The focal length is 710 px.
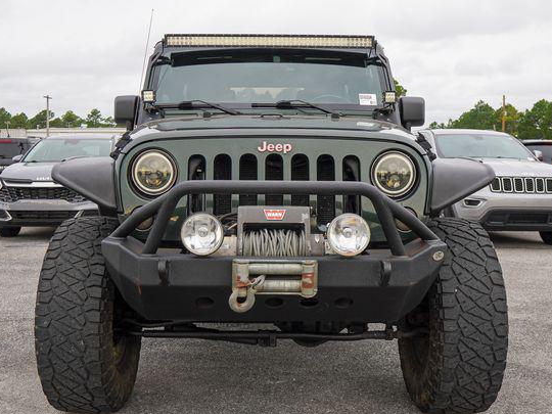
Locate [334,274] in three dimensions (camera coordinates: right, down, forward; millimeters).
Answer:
(222, 255, 2666)

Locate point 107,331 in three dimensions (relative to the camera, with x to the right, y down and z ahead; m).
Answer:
(-0.72, 0.53, 3.00)

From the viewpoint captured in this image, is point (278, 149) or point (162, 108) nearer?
point (278, 149)

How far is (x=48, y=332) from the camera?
9.53ft

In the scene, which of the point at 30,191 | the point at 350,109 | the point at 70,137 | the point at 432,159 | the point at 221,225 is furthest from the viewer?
the point at 70,137

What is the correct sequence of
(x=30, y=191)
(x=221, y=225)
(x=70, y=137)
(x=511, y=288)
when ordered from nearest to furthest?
(x=221, y=225), (x=511, y=288), (x=30, y=191), (x=70, y=137)

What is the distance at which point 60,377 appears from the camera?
294cm

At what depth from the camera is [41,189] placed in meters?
9.51

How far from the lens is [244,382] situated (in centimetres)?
373

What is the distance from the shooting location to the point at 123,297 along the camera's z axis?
3038 millimetres

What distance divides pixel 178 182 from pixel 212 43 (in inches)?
74.7

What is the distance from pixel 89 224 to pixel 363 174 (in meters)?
1.26

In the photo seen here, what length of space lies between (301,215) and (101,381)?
3.67ft

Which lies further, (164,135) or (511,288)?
(511,288)

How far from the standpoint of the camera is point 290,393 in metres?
3.57

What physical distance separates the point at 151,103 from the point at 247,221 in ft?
6.07

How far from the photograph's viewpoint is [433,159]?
10.7 ft

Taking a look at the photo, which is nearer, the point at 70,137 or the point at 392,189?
the point at 392,189

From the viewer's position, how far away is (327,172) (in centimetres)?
307

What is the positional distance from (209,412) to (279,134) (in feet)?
4.40

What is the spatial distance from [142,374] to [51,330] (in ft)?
3.37

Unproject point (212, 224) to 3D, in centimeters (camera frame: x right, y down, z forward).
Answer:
(-24, 7, 269)

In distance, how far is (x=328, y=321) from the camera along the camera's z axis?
2.98 metres
